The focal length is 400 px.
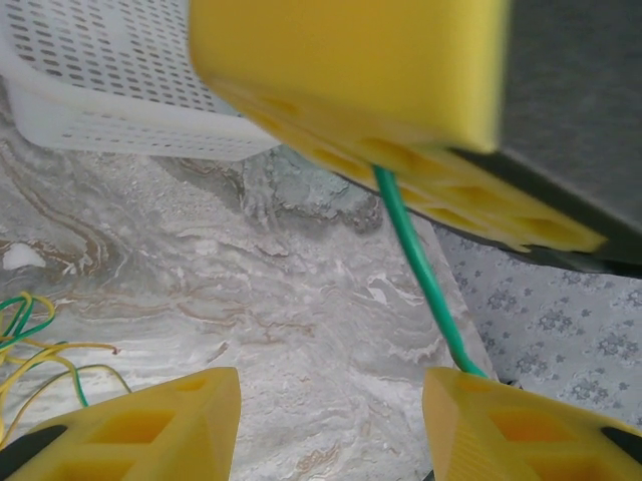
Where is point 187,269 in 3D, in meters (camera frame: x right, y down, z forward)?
(-0.115, 0.023, 0.325)

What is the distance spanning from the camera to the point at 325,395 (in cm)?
37.2

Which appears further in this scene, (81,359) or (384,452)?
(384,452)

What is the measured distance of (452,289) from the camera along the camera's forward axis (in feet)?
2.12

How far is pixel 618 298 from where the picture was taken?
57.7 centimetres

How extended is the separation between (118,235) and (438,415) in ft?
0.93

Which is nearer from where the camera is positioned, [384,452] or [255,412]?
[255,412]

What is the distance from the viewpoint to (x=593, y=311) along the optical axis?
60.0 cm

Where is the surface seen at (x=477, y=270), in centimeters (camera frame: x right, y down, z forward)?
(27.5, 5.2, 71.0)

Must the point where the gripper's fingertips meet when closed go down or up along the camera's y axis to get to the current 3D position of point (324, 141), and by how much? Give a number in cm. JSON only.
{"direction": "up", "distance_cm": 4.9}

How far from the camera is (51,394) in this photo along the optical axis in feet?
0.76

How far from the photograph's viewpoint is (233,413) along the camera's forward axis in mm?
89

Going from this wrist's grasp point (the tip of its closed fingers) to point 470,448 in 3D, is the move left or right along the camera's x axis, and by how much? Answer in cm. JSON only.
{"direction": "right", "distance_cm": 2.3}

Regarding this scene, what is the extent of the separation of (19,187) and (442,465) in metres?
0.30

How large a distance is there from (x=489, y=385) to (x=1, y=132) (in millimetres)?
336

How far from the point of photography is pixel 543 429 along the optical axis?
0.07m

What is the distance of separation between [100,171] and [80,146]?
2.8 cm

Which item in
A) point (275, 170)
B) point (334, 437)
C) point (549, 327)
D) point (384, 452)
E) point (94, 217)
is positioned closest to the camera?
point (94, 217)

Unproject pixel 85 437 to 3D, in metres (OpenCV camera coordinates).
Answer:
(-0.038, 0.031, 0.062)

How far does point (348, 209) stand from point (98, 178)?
30.5 centimetres

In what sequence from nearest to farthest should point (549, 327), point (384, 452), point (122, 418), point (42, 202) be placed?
1. point (122, 418)
2. point (42, 202)
3. point (384, 452)
4. point (549, 327)

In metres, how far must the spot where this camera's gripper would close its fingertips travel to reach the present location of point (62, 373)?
0.22

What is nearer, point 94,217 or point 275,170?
point 94,217

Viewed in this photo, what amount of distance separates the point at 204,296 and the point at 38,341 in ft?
0.39

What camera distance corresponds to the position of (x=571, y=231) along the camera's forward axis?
0.05 meters

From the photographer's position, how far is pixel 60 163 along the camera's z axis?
11.35 inches

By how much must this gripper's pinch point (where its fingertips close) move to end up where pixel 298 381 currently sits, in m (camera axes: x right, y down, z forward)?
(-0.026, 0.092, 0.264)
